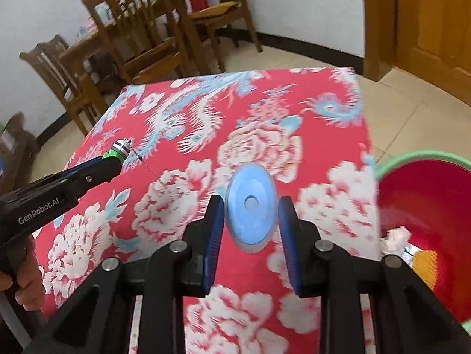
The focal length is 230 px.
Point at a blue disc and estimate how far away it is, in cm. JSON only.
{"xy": [252, 200], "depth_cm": 12.8}
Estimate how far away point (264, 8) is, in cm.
162.5
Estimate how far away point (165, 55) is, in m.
1.137
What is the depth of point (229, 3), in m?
1.640
